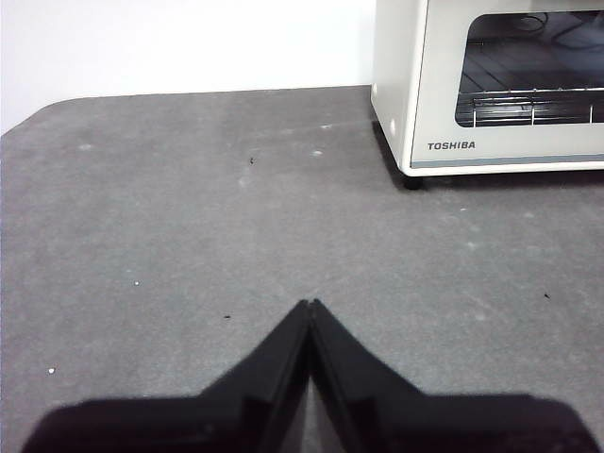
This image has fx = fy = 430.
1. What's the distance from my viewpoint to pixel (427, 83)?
About 13.7in
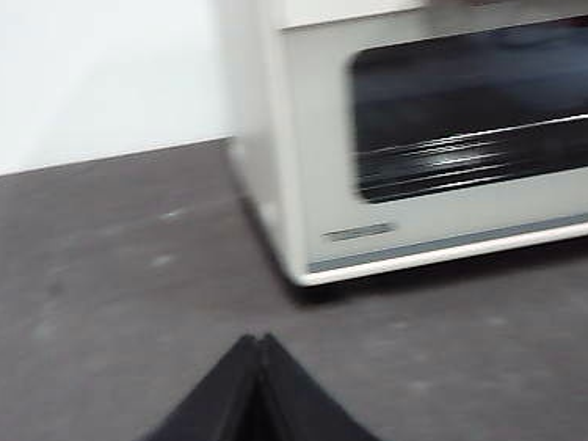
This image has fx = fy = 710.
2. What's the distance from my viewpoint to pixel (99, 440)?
About 13.8in
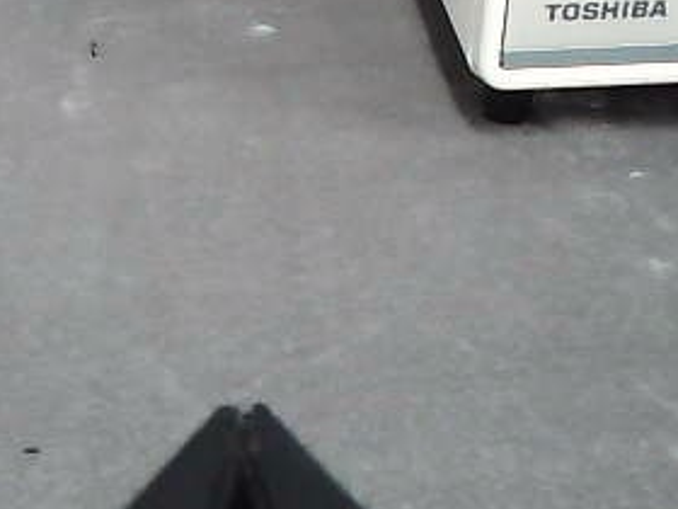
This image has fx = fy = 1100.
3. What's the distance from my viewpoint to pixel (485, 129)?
About 16.8in
